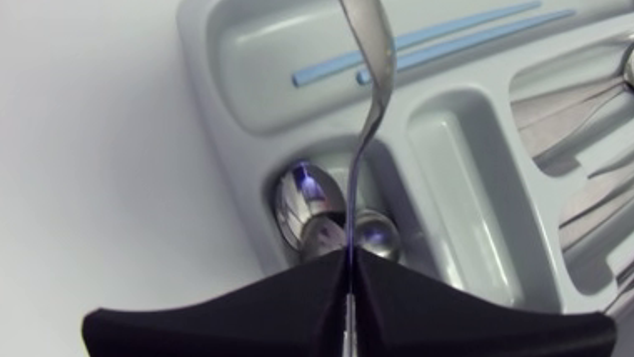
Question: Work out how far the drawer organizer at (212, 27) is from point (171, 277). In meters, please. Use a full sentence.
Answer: Point (171, 277) lies at a distance from the drawer organizer at (212, 27) of about 0.126 meters.

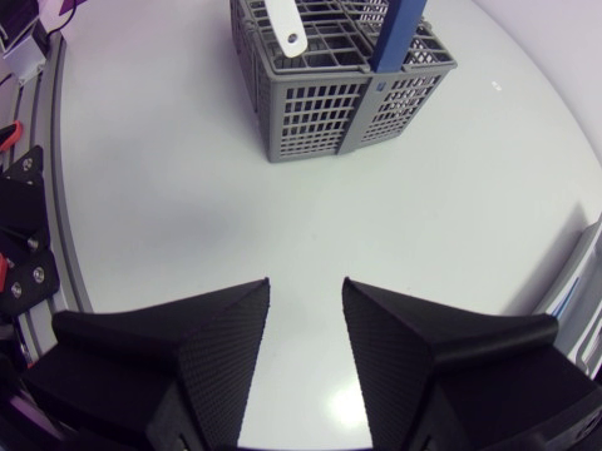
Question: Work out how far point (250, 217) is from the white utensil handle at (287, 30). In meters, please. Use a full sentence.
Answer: The white utensil handle at (287, 30) lies at a distance from point (250, 217) of about 0.160 meters.

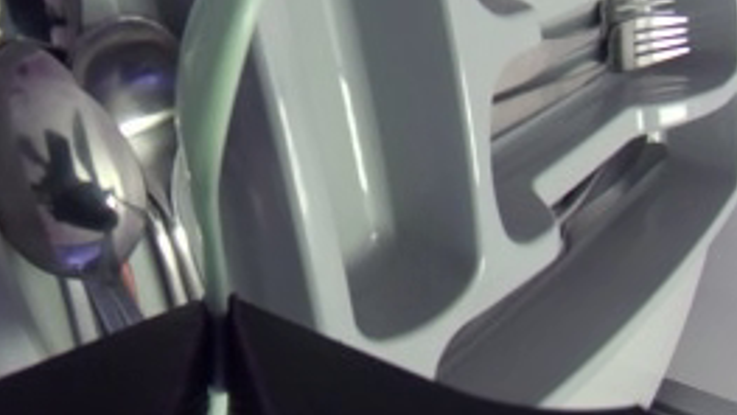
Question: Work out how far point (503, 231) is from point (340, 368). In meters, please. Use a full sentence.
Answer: Point (340, 368) lies at a distance from point (503, 231) of about 0.116 meters.

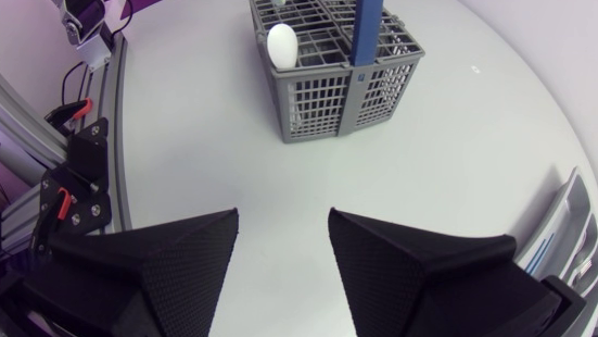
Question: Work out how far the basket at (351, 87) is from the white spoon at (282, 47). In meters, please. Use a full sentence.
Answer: The white spoon at (282, 47) lies at a distance from the basket at (351, 87) of about 0.073 meters.

